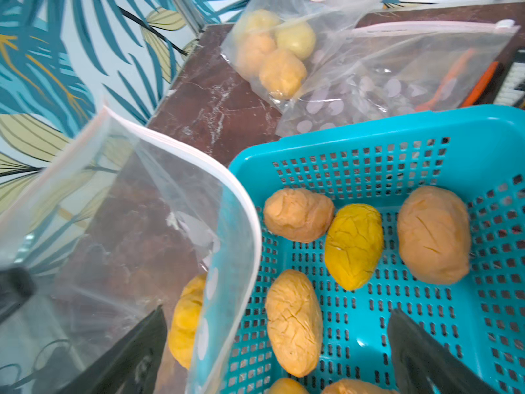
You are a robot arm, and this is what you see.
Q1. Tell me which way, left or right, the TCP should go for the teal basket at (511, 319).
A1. Right

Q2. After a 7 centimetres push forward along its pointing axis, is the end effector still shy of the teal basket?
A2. No

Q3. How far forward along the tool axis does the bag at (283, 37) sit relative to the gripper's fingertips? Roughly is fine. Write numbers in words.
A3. Thirty-nine centimetres

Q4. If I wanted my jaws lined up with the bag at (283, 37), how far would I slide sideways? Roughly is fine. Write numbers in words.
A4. Right one centimetre

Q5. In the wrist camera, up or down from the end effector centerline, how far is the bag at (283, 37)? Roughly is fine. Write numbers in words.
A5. Up fourteen centimetres

